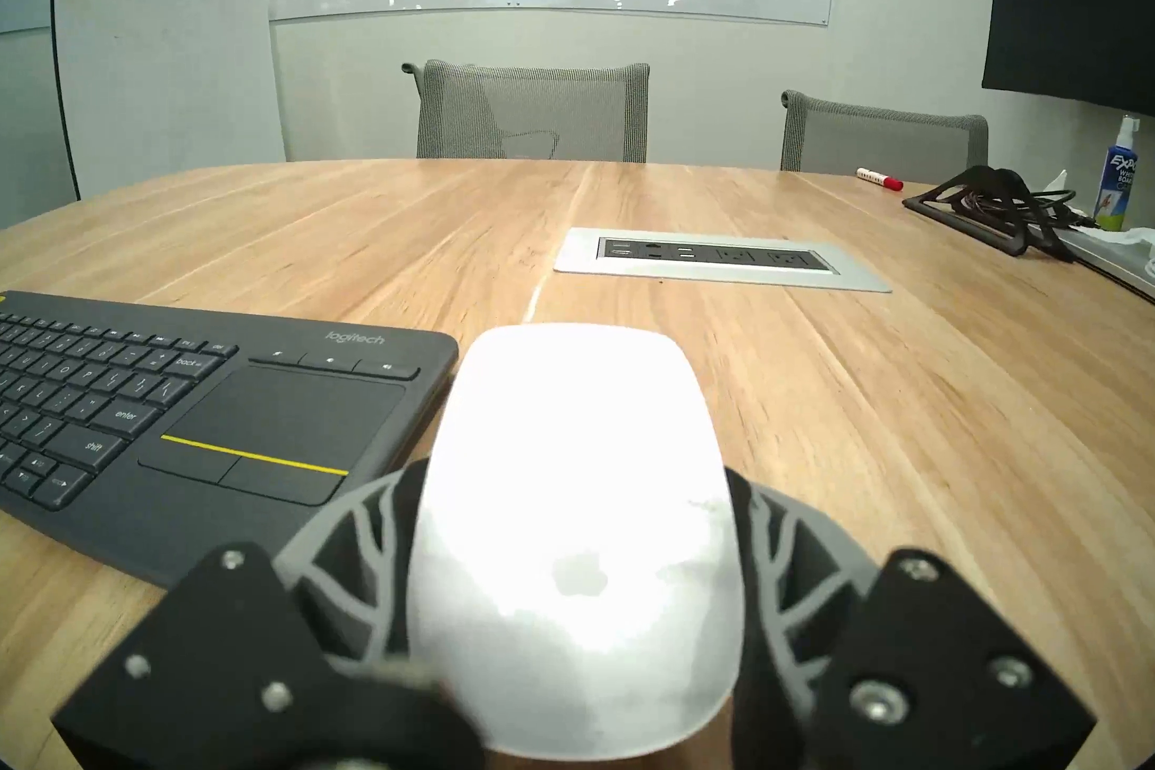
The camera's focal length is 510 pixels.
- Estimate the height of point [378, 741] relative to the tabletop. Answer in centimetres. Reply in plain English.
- Measured up from the tabletop, point [378, 741] is at 6.6 centimeters.
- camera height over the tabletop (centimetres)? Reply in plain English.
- The lens's height over the tabletop is 12.5 centimeters.
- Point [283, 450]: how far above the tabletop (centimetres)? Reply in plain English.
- Relative to the tabletop, the height of point [283, 450] is 1.6 centimeters.
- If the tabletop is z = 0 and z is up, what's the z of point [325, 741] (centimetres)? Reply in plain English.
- Point [325, 741] is 6.6 centimeters above the tabletop.
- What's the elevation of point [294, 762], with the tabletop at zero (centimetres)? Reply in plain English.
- Relative to the tabletop, the height of point [294, 762] is 6.6 centimeters.
